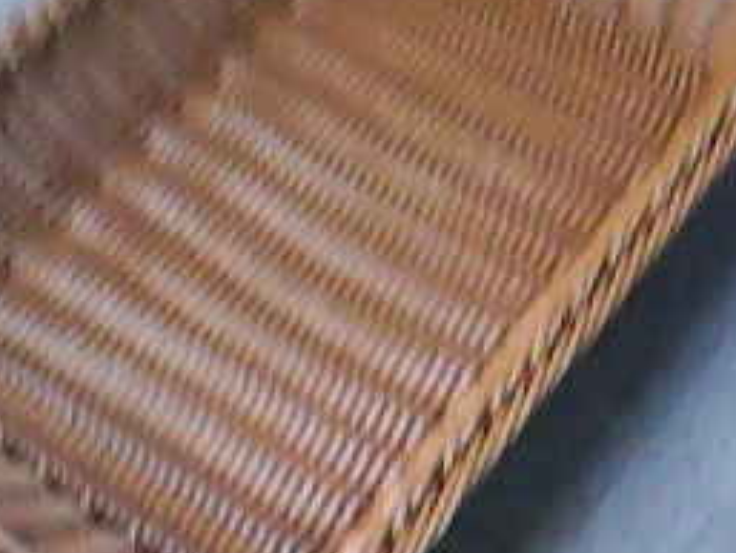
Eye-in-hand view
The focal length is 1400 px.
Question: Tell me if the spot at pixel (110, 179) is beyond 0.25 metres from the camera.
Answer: Yes

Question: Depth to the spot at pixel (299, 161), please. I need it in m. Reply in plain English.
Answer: About 0.533 metres from the camera.

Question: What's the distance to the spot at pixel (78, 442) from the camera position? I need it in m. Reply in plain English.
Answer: Approximately 0.474 metres.

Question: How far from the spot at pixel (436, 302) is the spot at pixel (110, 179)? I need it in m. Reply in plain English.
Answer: My estimate is 0.139 metres.

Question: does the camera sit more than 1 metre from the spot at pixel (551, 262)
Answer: No

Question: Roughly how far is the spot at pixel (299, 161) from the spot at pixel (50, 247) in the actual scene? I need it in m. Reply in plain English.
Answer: It comes to 0.097 metres.

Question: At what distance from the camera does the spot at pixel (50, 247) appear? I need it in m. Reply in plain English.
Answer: The depth is 0.523 metres.

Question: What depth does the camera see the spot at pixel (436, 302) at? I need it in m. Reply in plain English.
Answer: Its depth is about 0.488 metres.

